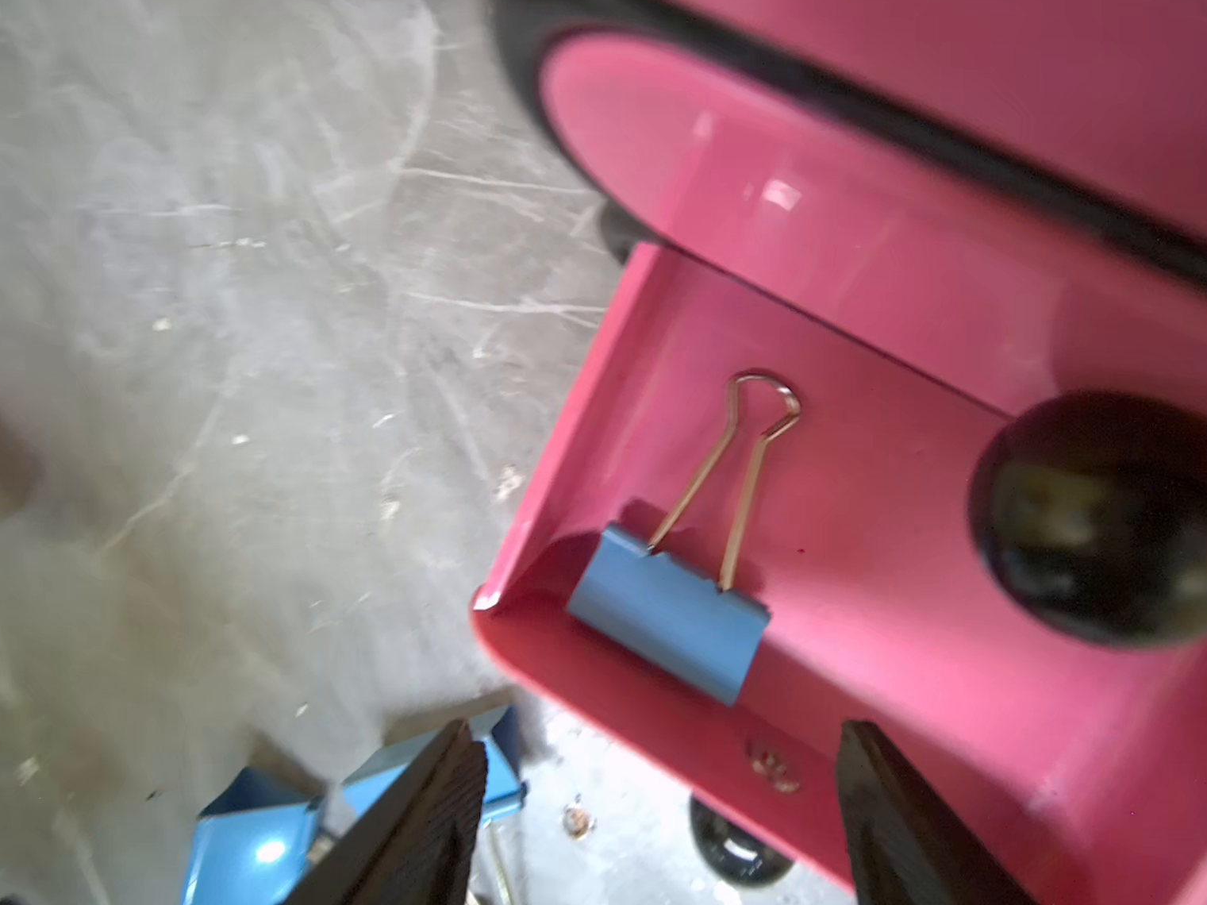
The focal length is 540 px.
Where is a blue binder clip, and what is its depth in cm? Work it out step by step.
Position in the image: (643, 598)
Edge pixels: (647, 659), (785, 384)
Size in the image = sqrt((785 - 647)^2 + (659 - 384)^2) = 308 px
True size: about 8.2 cm
Distance from the camera = focal length * true size / size in the image = 540 * 8.2 / 308 = 14.4 cm
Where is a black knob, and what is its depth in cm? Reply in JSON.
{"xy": [1124, 522], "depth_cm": 5.9}
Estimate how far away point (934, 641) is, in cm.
15.3
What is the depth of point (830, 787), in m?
0.146
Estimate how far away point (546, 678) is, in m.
0.133
